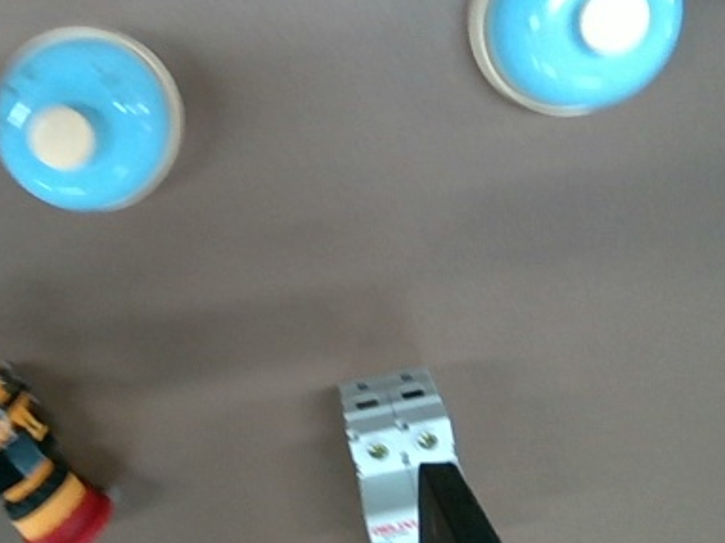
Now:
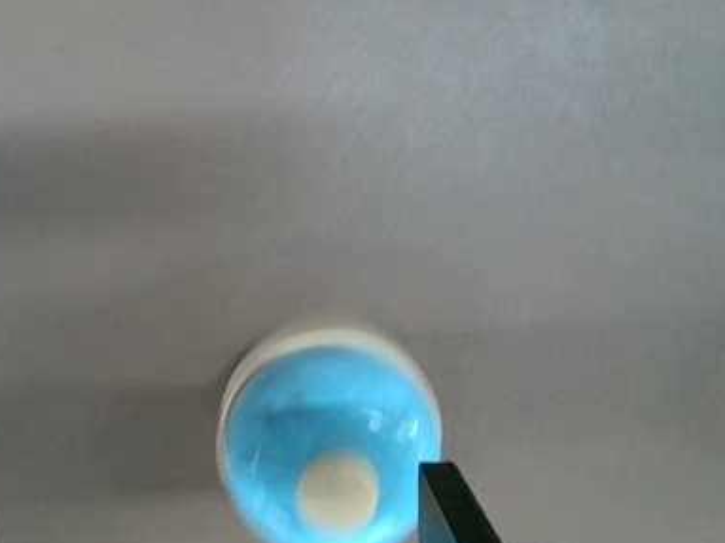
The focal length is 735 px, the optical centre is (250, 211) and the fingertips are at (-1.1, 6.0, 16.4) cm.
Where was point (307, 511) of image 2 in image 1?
[42, 156]
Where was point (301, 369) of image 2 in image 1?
[39, 52]
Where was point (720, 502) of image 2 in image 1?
[430, 148]
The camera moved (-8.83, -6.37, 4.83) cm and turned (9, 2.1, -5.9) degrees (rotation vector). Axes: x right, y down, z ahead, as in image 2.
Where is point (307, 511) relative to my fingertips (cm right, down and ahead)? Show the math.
Match in image 1: (42, 156)
Lens distortion: small
With the camera's turn undone = (42, 156) rotated by (-9, -2.1, 5.9) degrees = (14, 249)
Shift in x = 14 − 307 = -293 px
Pixels from centre = 14 − 250 = -236 px
Depth = (focal length × move right − pixels from centre × move ahead) ÷ shift = (735 × (-8.83) − (-236) × 4.83) ÷ (-293) = (-6490.05 − (-1139.88)) ÷ (-293) = -5350.17 ÷ (-293) = 18.3 cm
Right of the camera = (x − centre x) × depth ÷ focal length = (307 − 250) × 18.3 ÷ 735 = 1.4 cm
Down from the camera = (y − centre y) × depth ÷ focal length = (511 − 211) × 18.3 ÷ 735 = 7.5 cm
From the fingertips = (right, down, depth) − fingertips = (1.4, 7.5, 18.3) − (-1.1, 6.0, 16.4) = (2.5, 1.5, 1.9) cm
Between the fingers? no
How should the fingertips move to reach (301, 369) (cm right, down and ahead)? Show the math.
Match in image 1: (39, 52)
Lens distortion: small
With the camera's turn undone = (39, 52) rotated by (-9, -2.1, 5.9) degrees = (26, 147)
Shift in x = 26 − 301 = -275 px
Pixels from centre = 26 − 250 = -224 px
Depth = (focal length × move right − pixels from centre × move ahead) ÷ shift = (735 × (-8.83) − (-224) × 4.83) ÷ (-275) = (-6490.05 − (-1081.92)) ÷ (-275) = -5408.13 ÷ (-275) = 19.7 cm
Right of the camera = (x − centre x) × depth ÷ focal length = (301 − 250) × 19.7 ÷ 735 = 1.4 cm
Down from the camera = (y − centre y) × depth ÷ focal length = (369 − 211) × 19.7 ÷ 735 = 4.2 cm
From the fingertips = (right, down, depth) − fingertips = (1.4, 4.2, 19.7) − (-1.1, 6.0, 16.4) = (2.5, -1.8, 3.3) cm
Between the fingers? no
